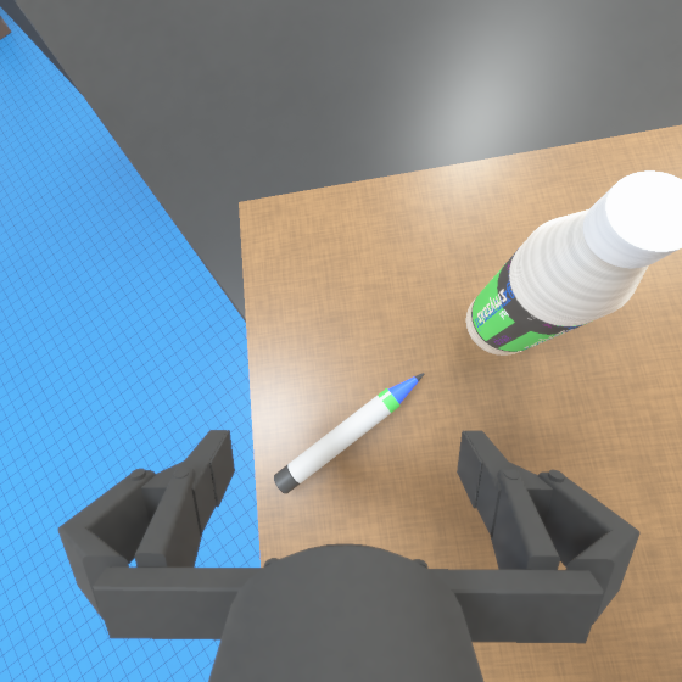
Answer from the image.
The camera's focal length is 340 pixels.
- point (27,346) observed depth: 126.9 centimeters
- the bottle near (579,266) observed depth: 13.2 centimeters
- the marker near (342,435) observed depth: 22.7 centimeters
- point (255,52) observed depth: 32.7 centimeters
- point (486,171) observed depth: 27.5 centimeters
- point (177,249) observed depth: 129.4 centimeters
